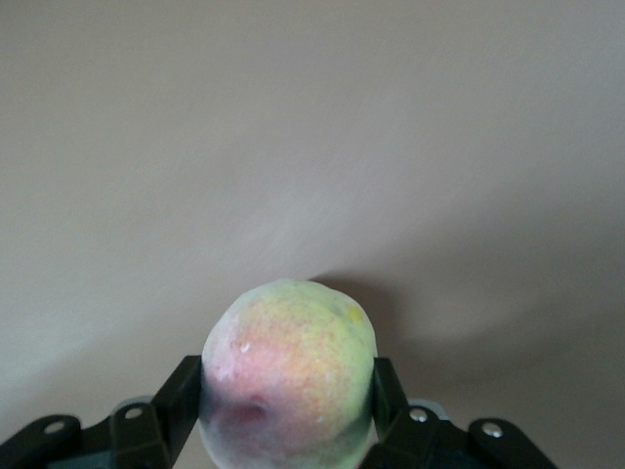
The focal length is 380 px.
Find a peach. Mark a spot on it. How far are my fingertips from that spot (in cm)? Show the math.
Where the fingertips would meet: at (290, 373), depth ~ 16.4 cm
Peach: at (289, 352), depth ~ 13.0 cm
Forward = object depth - fingertip depth = 13.0 - 16.4 = -3.4 cm
Right of the fingertips ~ 0.2 cm
Down from the fingertips ~ -2.0 cm
Total distance = sqrt(forward**2 + right**2 + down**2) = sqrt((-3.4)**2 + 0.2**2 + (-2.0)**2) = 3.9 cm
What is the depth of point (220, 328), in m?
0.146
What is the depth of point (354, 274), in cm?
20.1
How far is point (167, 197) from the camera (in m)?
0.228
